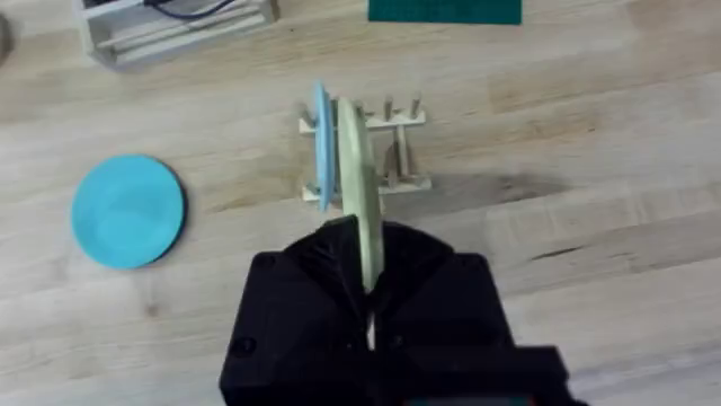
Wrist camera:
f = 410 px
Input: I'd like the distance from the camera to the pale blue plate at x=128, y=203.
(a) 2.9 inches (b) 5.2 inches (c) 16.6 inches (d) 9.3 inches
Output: (c) 16.6 inches
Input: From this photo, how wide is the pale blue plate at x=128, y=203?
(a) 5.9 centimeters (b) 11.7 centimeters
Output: (b) 11.7 centimeters
